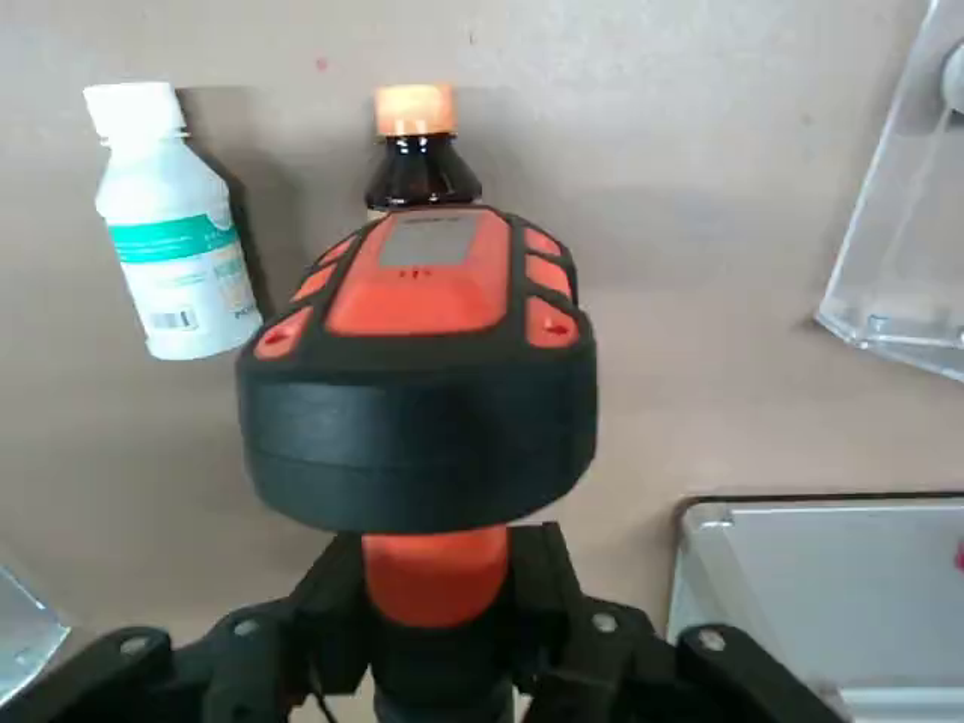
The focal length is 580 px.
Prompt: Distance from the amber-brown bottle located at column 424, row 172 to the white bottle located at column 161, row 202?
Response: About 9.4 cm

Prompt: 2 cm wide hole, the white bottle located at column 161, row 202 pass or not
Response: Nope

Prompt: Estimate the camera's range to the amber-brown bottle located at column 424, row 172.
Response: About 20.6 cm

